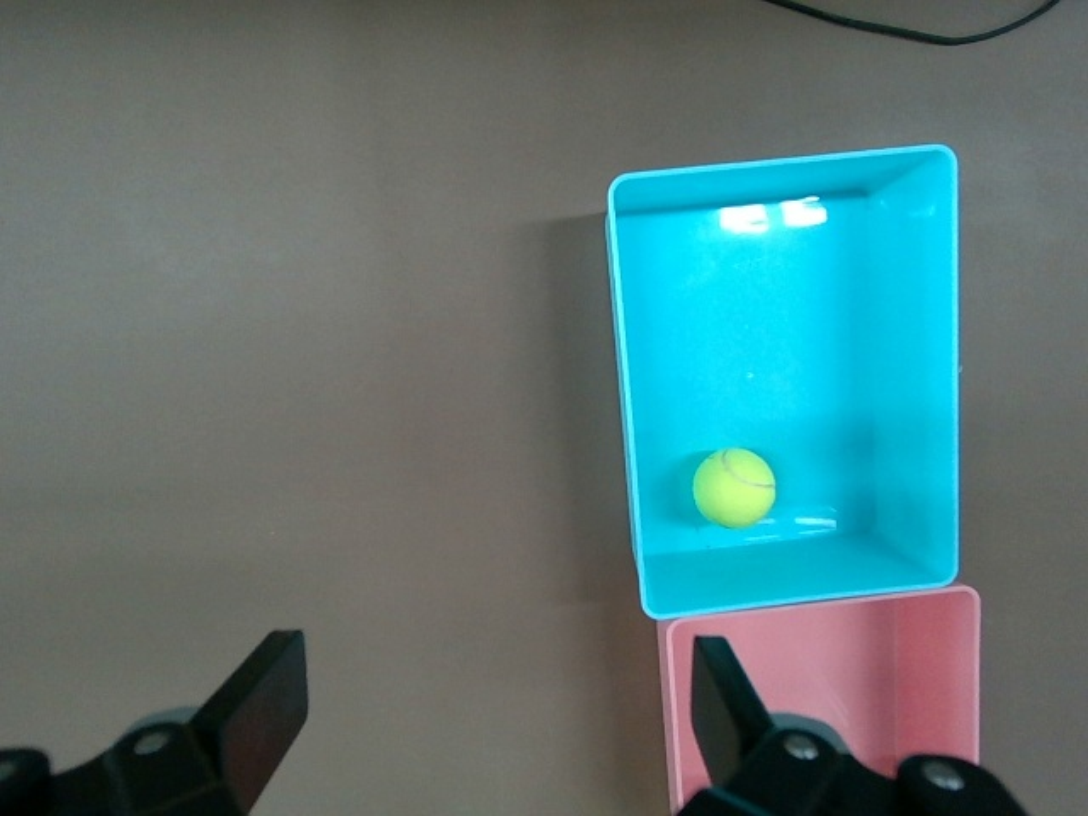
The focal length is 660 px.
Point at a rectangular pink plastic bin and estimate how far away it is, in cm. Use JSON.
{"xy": [952, 679], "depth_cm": 53.1}
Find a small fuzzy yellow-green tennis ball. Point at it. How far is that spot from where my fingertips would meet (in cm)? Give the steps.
Where the fingertips would meet: pixel (504, 650), depth ~ 16.4 cm
Small fuzzy yellow-green tennis ball: pixel (733, 485), depth ~ 53.3 cm
Ahead = object depth - fingertip depth = 53.3 - 16.4 = 36.9 cm
Right of the fingertips ~ 16.1 cm
Down from the fingertips ~ 0.1 cm
Total distance = sqrt(ahead**2 + right**2 + down**2) = sqrt(36.9**2 + 16.1**2 + 0.1**2) = 40.3 cm
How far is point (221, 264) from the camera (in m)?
0.537
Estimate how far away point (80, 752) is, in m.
0.593
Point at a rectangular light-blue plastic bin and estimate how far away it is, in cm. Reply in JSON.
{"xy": [927, 357], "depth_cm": 49.5}
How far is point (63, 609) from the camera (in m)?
0.575
